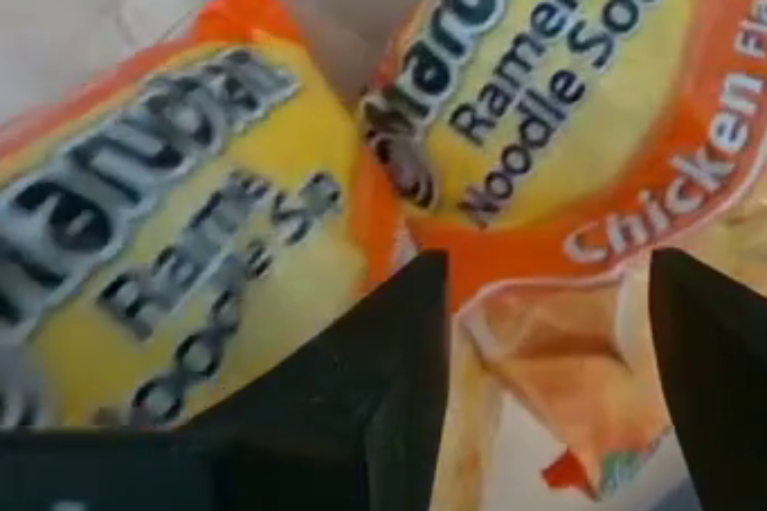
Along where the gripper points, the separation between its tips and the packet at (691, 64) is 2.5 cm.
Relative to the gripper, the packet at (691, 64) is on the right.
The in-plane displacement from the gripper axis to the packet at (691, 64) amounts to 2.4 cm right and 2.6 cm up.
